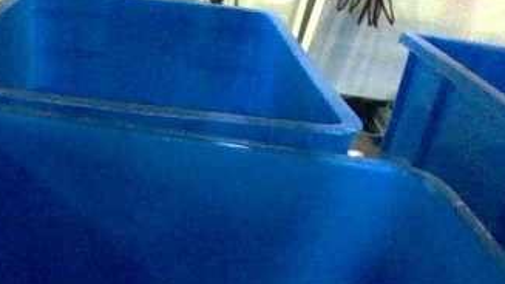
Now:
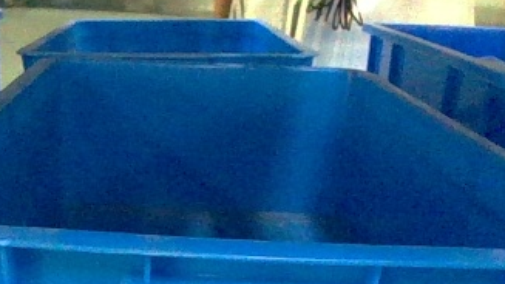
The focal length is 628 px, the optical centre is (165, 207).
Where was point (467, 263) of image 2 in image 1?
out of view
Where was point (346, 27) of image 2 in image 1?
[373, 22]
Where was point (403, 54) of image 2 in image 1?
[452, 94]
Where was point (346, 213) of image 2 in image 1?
out of view
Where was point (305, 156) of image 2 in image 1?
[321, 282]
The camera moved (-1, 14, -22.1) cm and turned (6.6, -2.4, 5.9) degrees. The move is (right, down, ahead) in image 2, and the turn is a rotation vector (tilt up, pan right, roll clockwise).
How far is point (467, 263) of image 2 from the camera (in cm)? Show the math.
Match in image 1: out of view, so can't triangulate
Estimated depth: about 22.1 cm
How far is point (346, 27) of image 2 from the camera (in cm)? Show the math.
Match in image 1: (373, 22)
Lens distortion: small
Corrected for the turn = (373, 22) rotated by (-6.6, 2.4, -5.9) degrees = (380, 75)
Parallax in y = 75 - 27 = 48 px
Pixels from centre = 75 - 207 = -132 px
Depth = (focal length * move down - pixels from centre * move ahead) / parallax = (628 * 14 - (-132) * (-22.1)) / 48 = (8792 - 2917.2) / 48 = 5874.8 / 48 = 122.4 cm
